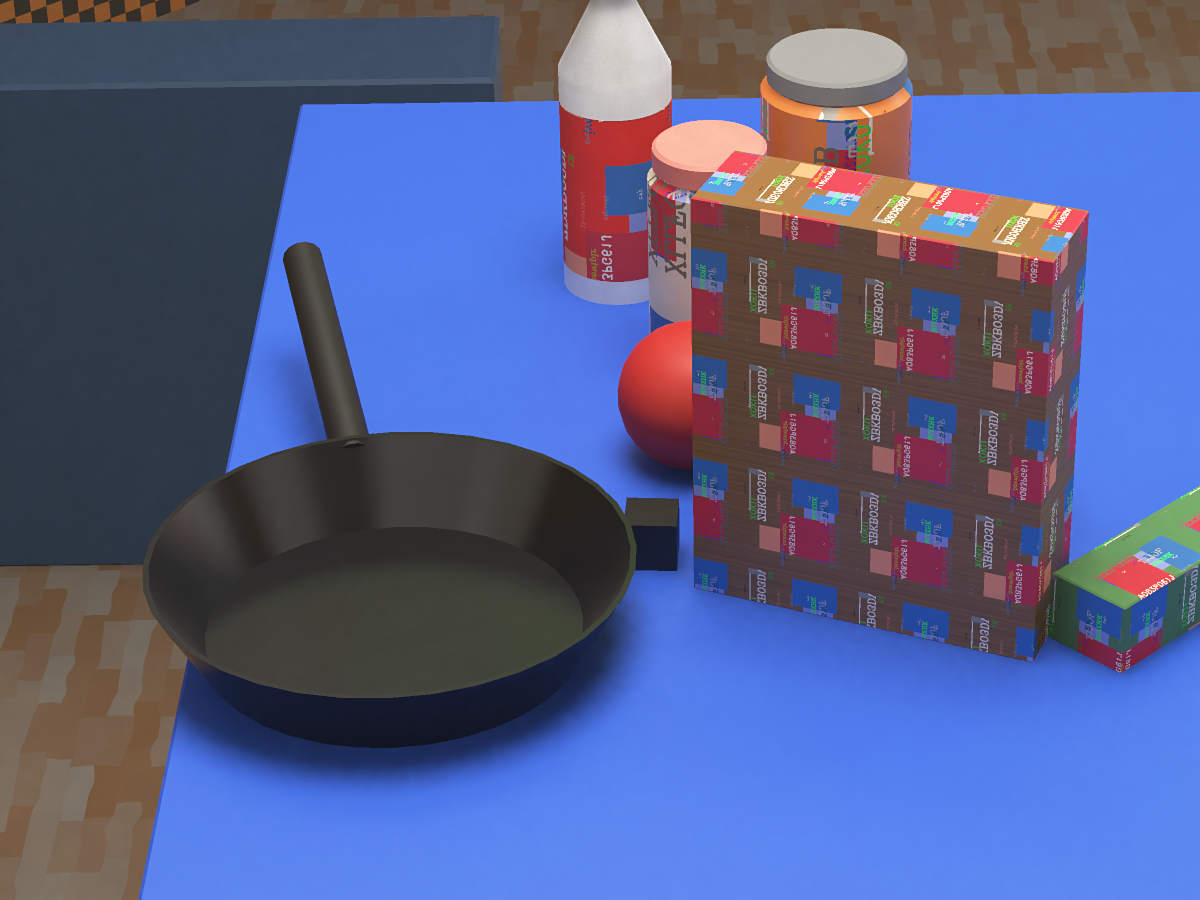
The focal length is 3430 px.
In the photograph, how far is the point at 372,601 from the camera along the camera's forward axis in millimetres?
1707

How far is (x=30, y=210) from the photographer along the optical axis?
3127 millimetres

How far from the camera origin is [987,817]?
1.551 m

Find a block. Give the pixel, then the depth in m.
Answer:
[655,532], 1.722 m

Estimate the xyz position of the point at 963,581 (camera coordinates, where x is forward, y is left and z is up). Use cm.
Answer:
(164.8, -17.5, -6.3)

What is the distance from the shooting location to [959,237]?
1565mm

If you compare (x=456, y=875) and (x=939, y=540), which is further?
(x=939, y=540)

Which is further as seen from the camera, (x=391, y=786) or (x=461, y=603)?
(x=461, y=603)

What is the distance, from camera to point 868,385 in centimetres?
161.6

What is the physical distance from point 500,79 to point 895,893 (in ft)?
5.808

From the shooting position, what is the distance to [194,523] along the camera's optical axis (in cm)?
171.3

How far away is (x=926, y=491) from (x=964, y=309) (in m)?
0.103

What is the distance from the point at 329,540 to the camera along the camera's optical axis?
1.757 meters

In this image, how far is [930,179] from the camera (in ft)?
6.916

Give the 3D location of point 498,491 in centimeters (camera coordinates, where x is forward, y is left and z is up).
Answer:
(175.5, 5.2, -2.1)

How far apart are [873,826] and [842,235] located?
0.271 meters

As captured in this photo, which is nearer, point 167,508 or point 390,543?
point 390,543
